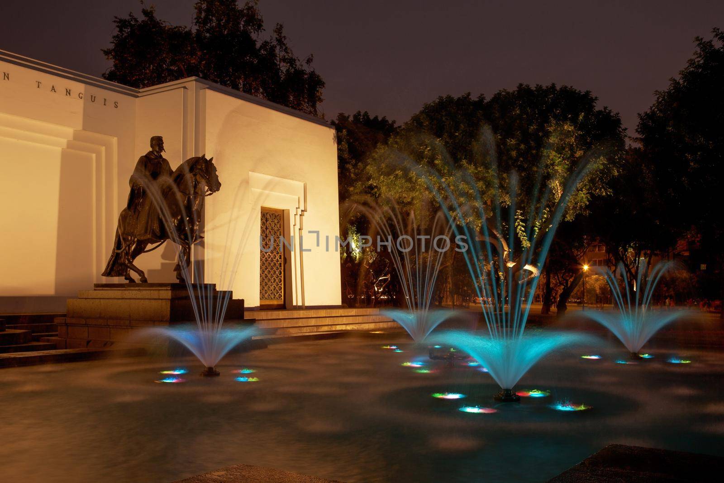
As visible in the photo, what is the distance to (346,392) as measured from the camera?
6.93 m

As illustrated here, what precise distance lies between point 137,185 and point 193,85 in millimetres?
5973

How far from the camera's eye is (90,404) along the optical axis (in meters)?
6.09

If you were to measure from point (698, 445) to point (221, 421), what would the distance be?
3698 millimetres

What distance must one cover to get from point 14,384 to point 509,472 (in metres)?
5.98

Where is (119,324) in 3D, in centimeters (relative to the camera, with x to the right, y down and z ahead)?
(-440, 151, 1144)

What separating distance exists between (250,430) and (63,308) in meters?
12.1

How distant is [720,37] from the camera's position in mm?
18547

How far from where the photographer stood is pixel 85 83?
647 inches

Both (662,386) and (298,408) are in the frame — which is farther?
(662,386)

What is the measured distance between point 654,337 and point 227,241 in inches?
447

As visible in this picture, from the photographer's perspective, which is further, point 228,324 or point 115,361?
point 228,324

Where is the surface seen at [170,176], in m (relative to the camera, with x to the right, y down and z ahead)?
(-3.55, -1.20, 11.70)

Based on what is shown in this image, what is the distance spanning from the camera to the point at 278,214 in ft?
63.5

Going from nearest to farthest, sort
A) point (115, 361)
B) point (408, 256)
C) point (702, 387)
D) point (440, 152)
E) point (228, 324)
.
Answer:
point (702, 387) → point (115, 361) → point (228, 324) → point (440, 152) → point (408, 256)

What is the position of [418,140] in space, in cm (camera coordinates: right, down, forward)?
(182, -328, 2042)

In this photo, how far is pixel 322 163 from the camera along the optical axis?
20.6 metres

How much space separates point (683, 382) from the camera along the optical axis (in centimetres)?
770

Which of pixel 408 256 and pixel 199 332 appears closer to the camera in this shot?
pixel 199 332

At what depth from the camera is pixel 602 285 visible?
63688mm

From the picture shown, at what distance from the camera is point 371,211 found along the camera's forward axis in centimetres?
2669

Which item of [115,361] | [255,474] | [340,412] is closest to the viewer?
[255,474]

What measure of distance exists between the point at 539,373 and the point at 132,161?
13.1 meters
